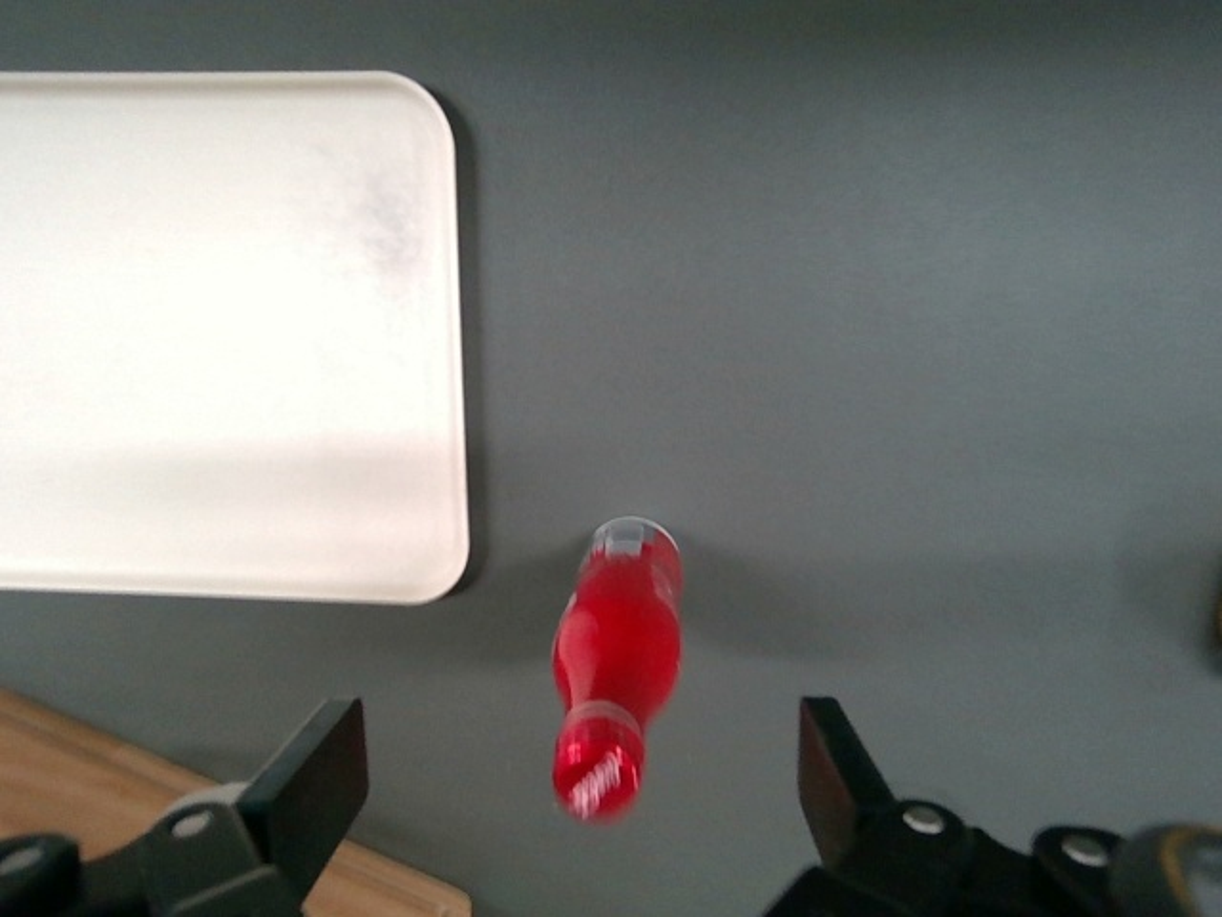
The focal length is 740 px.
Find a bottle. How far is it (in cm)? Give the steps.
Location: (617, 635)
Endpoints: (554, 669), (676, 669)
Span in pixels = 676 - 554 = 122 px
Physical span ~ 4.7 cm
Depth = focal length * physical span / span in pixels = 740 * 4.7 / 122 = 28.5 cm
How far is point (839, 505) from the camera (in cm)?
38.8
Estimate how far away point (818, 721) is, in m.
0.127
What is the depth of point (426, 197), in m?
0.365
